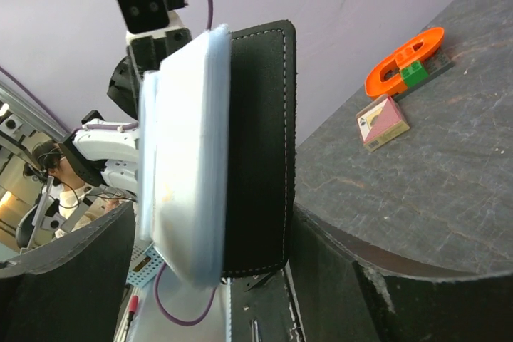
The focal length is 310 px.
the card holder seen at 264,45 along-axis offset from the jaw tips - 2 cm
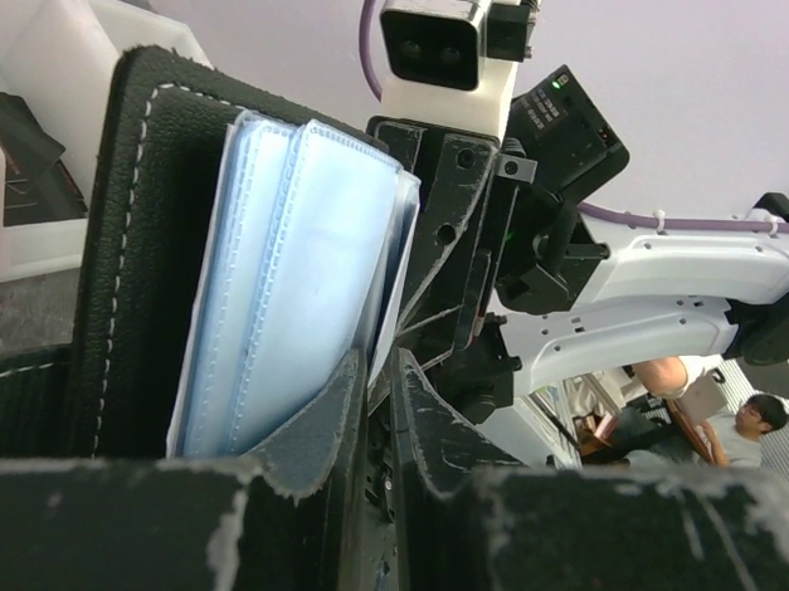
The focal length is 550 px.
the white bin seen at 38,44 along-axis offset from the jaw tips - 28 cm
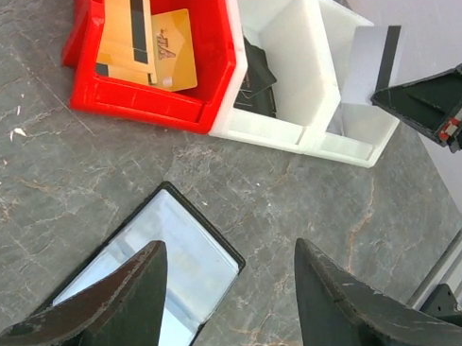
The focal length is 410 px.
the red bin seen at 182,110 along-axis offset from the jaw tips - 19 cm
